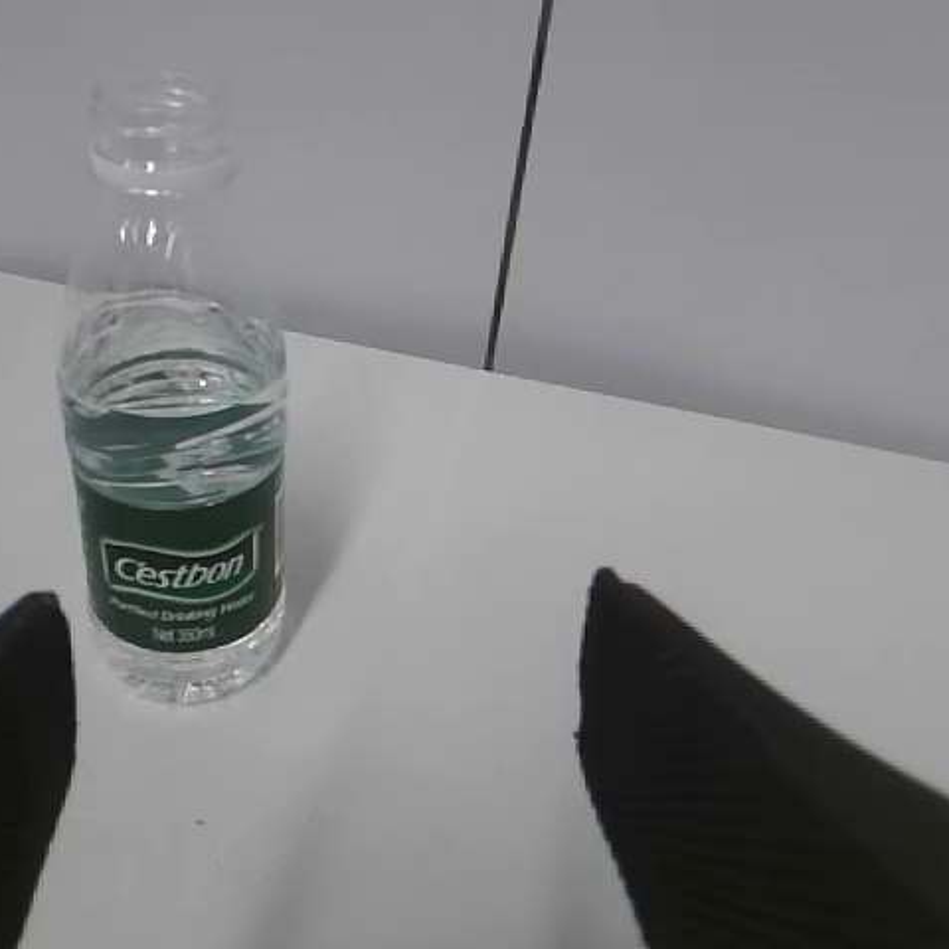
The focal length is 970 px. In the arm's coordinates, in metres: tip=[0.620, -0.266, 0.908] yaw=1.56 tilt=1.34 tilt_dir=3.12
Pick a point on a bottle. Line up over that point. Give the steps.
Bottle: at (176, 515)
Spot straight below the gripper: below the image
Error right in the image ≈ -0.033 m
Error up in the image ≈ 0.112 m
Image right, in the arm's axes = (cos(yaw), sin(yaw)) = (cos(1.56), sin(1.56)) = (0.011, 1.000)
Image up, in the arm's axes = (-sin(yaw), cos(yaw)) = (-1.000, 0.011)
Move = error right × image right + error up × image up = -0.033 × (0.011, 1.000) + 0.112 × (-1.000, 0.011) = (-0.112, -0.032) m
Goal = tip + move = (0.620, -0.266) + (-0.112, -0.032) = (0.508, -0.298) m
Length of the move = √((-0.112)² + (-0.032)²) = 0.116 m
Lined up already (within 0.02 m)? 0.116 ≥ 0.02, so no
